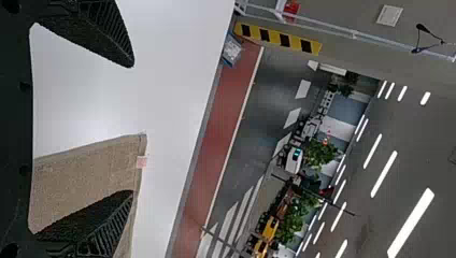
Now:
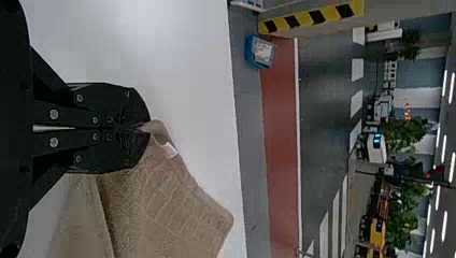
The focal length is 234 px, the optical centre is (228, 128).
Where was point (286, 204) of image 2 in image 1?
[206, 187]
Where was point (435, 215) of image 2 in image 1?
[316, 224]
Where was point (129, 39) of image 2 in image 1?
[163, 64]
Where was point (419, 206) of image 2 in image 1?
[308, 215]
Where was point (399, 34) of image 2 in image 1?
[343, 73]
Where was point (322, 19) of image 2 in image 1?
[287, 45]
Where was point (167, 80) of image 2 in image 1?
[173, 91]
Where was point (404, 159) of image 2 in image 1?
[311, 175]
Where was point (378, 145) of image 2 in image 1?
[295, 158]
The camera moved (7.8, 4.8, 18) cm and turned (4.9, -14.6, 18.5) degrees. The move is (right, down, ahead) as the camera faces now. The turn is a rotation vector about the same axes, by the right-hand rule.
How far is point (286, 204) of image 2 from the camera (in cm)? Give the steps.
In image 1: (206, 187)
Lens distortion: small
Corrected for the turn = (206, 187) rotated by (-4.9, 14.6, -18.5) degrees = (290, 204)
Disparity in x = 290 - 286 = 4 px, too small to triangulate
Depth by eye ≈ 285.1 cm
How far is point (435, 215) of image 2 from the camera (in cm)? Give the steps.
In image 1: (316, 224)
Lens distortion: small
Corrected for the turn = (316, 224) rotated by (-4.9, 14.6, -18.5) degrees = (435, 215)
Disparity in x = 435 - 435 = 0 px, too small to triangulate
Depth by eye ≈ 1068.2 cm
